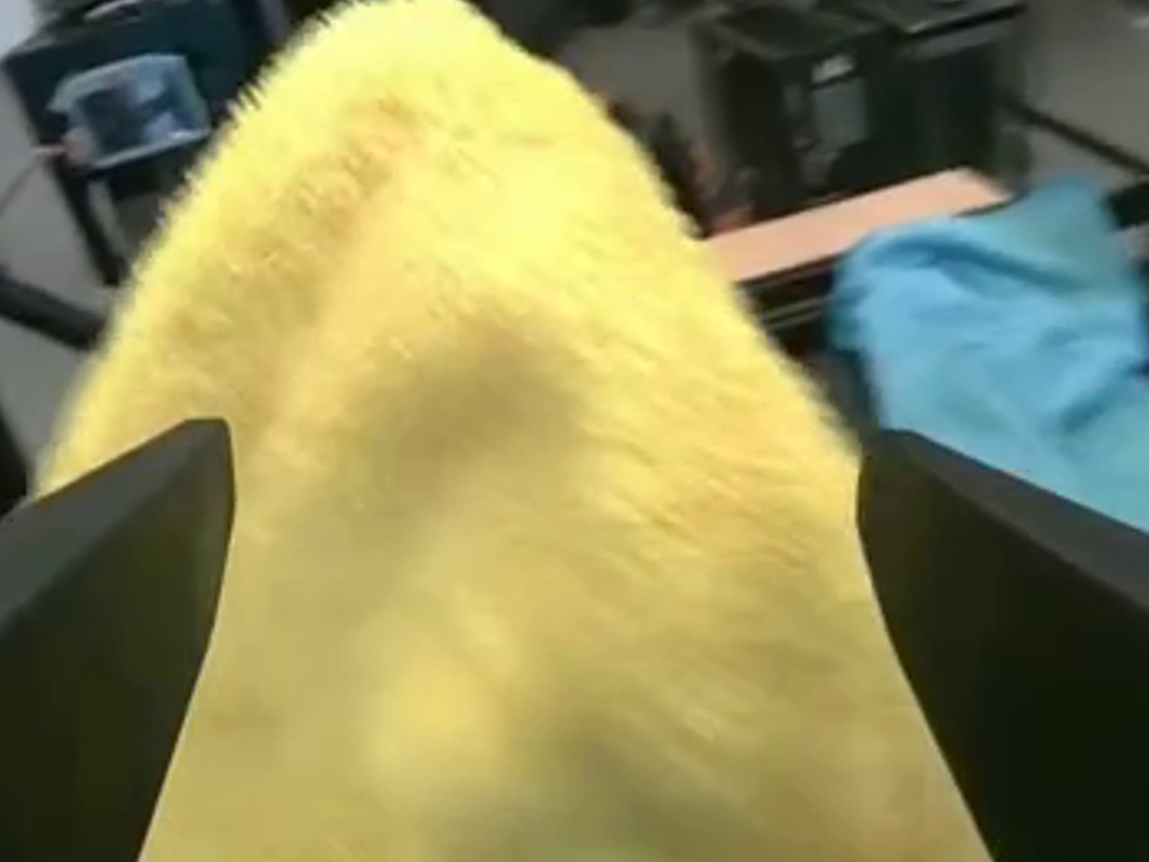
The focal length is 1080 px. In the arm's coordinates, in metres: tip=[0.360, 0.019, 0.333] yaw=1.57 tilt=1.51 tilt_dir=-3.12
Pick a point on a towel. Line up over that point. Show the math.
Towel: at (483, 341)
Where the gripper would land: (576, 533)
Offset right in the image ≈ -0.005 m
Offset up in the image ≈ 0.013 m
Image right, in the arm's axes = (cos(yaw), sin(yaw)) = (cos(1.57), sin(1.57)) = (0.001, 1.000)
Image up, in the arm's axes = (-sin(yaw), cos(yaw)) = (-1.000, 0.001)
Move = offset right * image right + offset up * image up = -0.005 * (0.001, 1.000) + 0.013 * (-1.000, 0.001) = (-0.013, -0.005) m
Target = tip + move = (0.360, 0.019) + (-0.013, -0.005) = (0.347, 0.014) m
Distance to move = sqrt((-0.013)^2 + (-0.005)^2) = 0.014 m
Already lined up (within 0.02 m)? 0.014 < 0.02, so yes
